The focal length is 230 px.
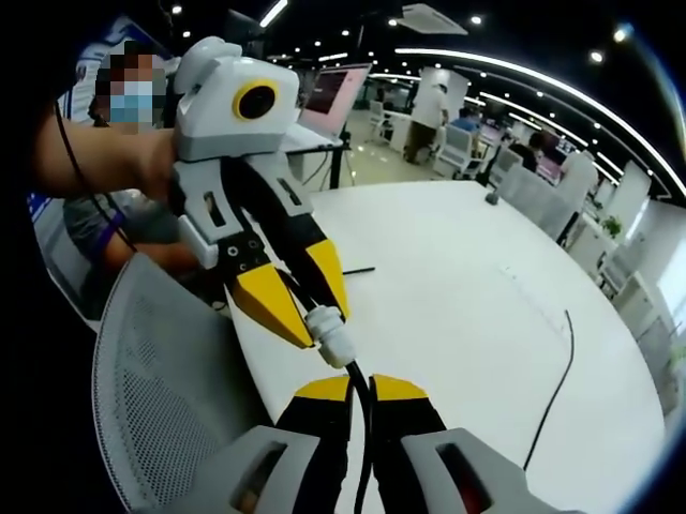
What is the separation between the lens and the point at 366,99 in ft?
14.606

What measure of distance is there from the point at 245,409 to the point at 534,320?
1.883 ft

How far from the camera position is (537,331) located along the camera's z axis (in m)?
0.360

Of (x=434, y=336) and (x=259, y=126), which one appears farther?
(x=434, y=336)

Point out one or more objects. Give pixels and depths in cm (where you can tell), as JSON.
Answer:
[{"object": "gland", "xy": [329, 333], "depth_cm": 10.9}, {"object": "thin black cable", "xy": [367, 416]}, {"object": "grey mesh chair", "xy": [161, 407]}]

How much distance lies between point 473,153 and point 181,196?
302.7 cm

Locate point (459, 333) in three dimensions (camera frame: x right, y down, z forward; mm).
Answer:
(180, 114, 343)

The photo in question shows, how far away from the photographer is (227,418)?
19.4 centimetres

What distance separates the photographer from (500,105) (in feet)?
7.114

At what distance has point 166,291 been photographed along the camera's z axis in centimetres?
21.4

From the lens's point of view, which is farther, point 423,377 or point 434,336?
point 434,336

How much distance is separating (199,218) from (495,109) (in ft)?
12.724

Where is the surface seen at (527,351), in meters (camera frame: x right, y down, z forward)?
(0.341, 0.167, 0.322)

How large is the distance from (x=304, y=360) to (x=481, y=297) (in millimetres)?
362

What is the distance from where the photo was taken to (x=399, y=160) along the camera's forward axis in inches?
134.09

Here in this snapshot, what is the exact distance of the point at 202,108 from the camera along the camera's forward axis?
3.07 inches

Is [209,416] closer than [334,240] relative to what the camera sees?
Yes

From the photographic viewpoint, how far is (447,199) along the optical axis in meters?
0.747
